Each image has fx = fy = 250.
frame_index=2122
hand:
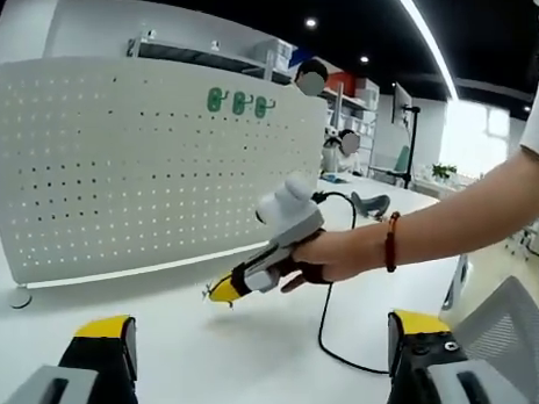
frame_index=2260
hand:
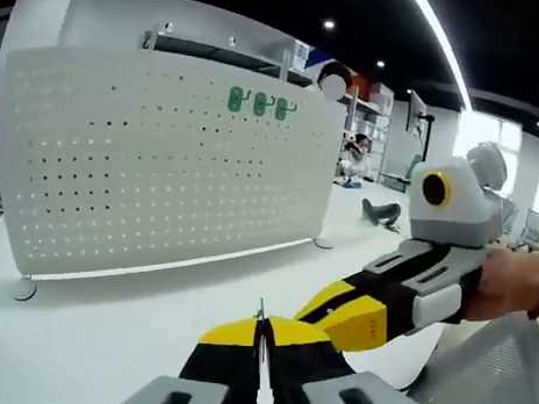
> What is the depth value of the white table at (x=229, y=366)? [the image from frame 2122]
24.8 centimeters, roughly.
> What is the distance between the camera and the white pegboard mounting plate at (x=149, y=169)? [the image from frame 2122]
Depth: 36.5 centimeters.
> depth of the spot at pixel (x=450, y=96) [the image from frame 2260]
I'd estimate 395.0 centimeters.
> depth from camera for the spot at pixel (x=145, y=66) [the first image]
Maybe 30.6 centimeters.
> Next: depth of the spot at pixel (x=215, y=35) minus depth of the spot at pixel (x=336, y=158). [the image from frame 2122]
40.6 centimeters behind.
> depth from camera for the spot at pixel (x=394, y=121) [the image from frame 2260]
Around 474.3 centimeters.
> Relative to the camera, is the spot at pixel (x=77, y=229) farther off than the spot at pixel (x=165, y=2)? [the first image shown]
nope
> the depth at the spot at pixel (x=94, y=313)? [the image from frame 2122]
Approximately 26.9 centimeters.
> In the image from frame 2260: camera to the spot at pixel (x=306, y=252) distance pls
The depth is 59.4 centimeters.
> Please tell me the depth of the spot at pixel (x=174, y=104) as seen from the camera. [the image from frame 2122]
I'd say 36.0 centimeters.
